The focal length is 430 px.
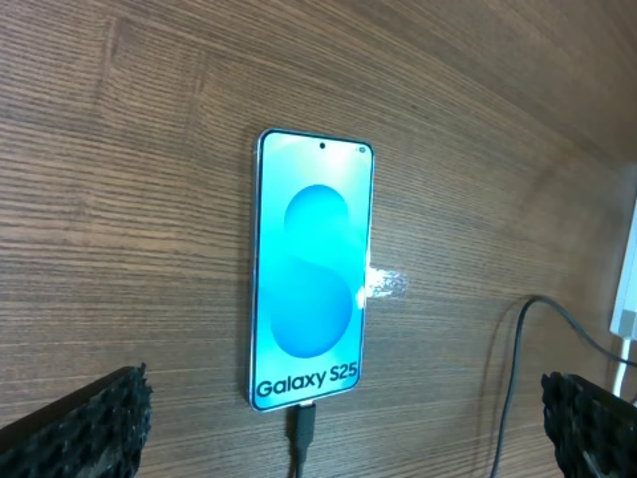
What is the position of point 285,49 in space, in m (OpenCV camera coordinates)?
(-0.016, -0.095, 0.218)

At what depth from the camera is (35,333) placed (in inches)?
7.02

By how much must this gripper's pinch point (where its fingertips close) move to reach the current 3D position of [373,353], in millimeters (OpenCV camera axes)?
(28, 40, 179)

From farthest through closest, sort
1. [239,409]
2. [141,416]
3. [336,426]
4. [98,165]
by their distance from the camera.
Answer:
1. [336,426]
2. [239,409]
3. [98,165]
4. [141,416]

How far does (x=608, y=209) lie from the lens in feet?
1.402

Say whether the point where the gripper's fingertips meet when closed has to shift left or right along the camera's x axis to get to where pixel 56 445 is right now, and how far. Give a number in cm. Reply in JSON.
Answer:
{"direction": "left", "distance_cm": 4.9}

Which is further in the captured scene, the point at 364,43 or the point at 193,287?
the point at 364,43

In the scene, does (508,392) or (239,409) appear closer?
(239,409)

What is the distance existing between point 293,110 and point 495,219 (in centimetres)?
18.8

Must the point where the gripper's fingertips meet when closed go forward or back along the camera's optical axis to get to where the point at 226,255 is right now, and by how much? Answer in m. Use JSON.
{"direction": "forward", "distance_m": 0.121}

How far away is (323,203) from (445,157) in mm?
108

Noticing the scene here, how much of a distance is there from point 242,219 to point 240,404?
9.7 centimetres

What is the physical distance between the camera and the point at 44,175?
0.174 meters

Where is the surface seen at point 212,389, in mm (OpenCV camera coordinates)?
(-52, 75, 220)

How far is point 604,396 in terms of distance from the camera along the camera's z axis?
77mm

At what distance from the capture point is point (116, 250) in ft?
0.623

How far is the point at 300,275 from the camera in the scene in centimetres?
22.9

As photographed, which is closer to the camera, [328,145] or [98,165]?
[98,165]

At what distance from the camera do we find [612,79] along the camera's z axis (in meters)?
0.399

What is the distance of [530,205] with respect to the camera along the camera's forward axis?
1.144ft

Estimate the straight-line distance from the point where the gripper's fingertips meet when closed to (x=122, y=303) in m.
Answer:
0.135

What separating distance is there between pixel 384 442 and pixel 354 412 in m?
0.041

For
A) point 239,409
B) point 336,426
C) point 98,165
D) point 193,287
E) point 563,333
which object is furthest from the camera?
point 563,333

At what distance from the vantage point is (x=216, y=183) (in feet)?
0.684

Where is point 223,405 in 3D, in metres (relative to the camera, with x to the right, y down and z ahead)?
(-0.048, 0.085, 0.224)

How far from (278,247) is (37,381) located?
11.3 cm
